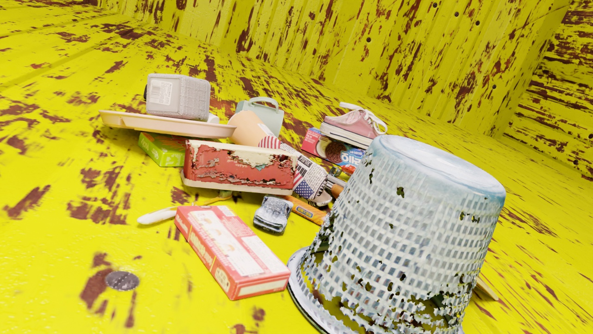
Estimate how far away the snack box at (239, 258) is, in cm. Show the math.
Edge pixels: (186, 206), (268, 293)
True size across the line of sight ≈ 14.1 cm
Size in the image = √((268 - 186)² + (293 - 206)²) = 120 px
Focal length ≈ 430 px
Depth = focal length × true size / size in the image = 430 × 14.1 / 120 = 50.5 cm
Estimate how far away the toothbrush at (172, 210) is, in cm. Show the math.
Edge pixels: (137, 222), (231, 193)
True size across the line of sight ≈ 13.3 cm
Size in the image = √((231 - 137)² + (222 - 193)²) = 98 px
Depth = focal length × true size / size in the image = 430 × 13.3 / 98 = 58.4 cm
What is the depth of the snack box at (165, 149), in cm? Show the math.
Edge pixels: (137, 144), (185, 144)
True size across the line of sight ≈ 8.5 cm
Size in the image = 185 - 137 = 48 px
Depth = focal length × true size / size in the image = 430 × 8.5 / 48 = 76.1 cm
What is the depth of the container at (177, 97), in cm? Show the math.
Edge pixels: (144, 92), (209, 100)
True size across the line of sight ≈ 13.2 cm
Size in the image = √((209 - 144)² + (100 - 92)²) = 65 px
Depth = focal length × true size / size in the image = 430 × 13.2 / 65 = 87.3 cm
